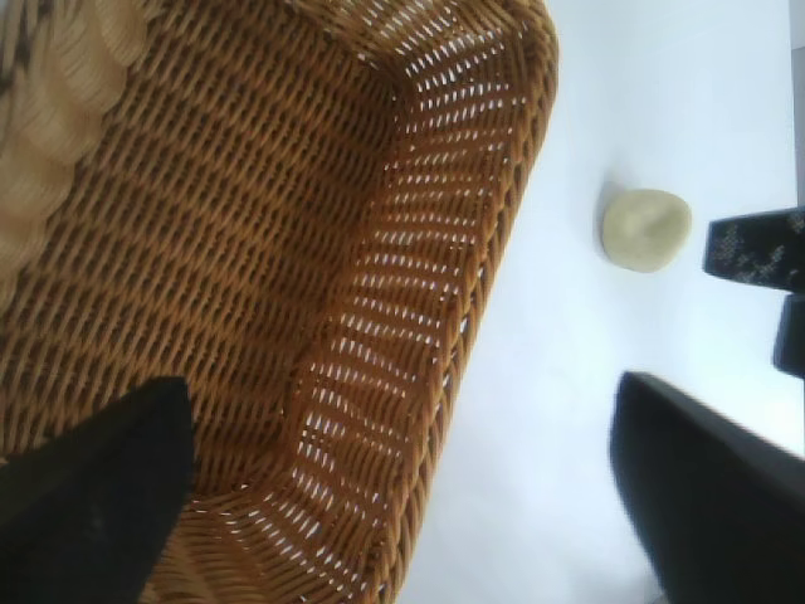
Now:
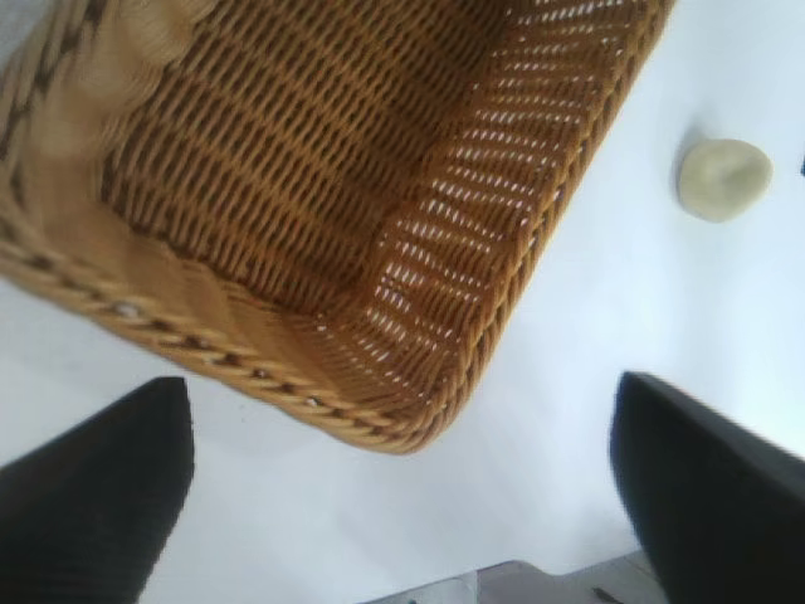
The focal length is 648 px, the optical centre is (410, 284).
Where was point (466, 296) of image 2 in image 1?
[387, 451]
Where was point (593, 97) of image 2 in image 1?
[484, 213]
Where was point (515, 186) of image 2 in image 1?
[421, 318]
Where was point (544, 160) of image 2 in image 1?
[446, 287]
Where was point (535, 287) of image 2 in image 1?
[475, 382]
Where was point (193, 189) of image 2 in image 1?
[72, 396]
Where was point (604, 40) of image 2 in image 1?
[490, 148]
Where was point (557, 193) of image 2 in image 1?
[464, 322]
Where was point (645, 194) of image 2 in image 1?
[572, 259]
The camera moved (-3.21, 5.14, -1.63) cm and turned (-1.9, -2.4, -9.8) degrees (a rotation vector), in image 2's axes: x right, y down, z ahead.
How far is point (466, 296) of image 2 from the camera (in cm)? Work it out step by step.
Match in image 1: (387, 451)
Lens distortion: small
Corrected for the turn = (387, 451) rotated by (1.9, 2.4, 9.8) degrees = (388, 424)
Disparity in y = 424 - 296 = 128 px
Pixels from centre = 424 - 284 = 140 px
Depth = (focal length * move down - pixels from centre * move ahead) / disparity = (648 * 5.14 - 140 * (-1.63)) / 128 = (3330.72 - (-228.2)) / 128 = 3558.92 / 128 = 27.8 cm
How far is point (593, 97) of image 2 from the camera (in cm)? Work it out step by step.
Match in image 1: (484, 213)
Lens distortion: small
Corrected for the turn = (484, 213) rotated by (1.9, 2.4, 9.8) degrees = (525, 207)
Disparity in y = 207 - 97 = 110 px
Pixels from centre = 207 - 284 = -77 px
Depth = (focal length * move down - pixels from centre * move ahead) / disparity = (648 * 5.14 - (-77) * (-1.63)) / 110 = (3330.72 - 125.51) / 110 = 3205.21 / 110 = 29.1 cm
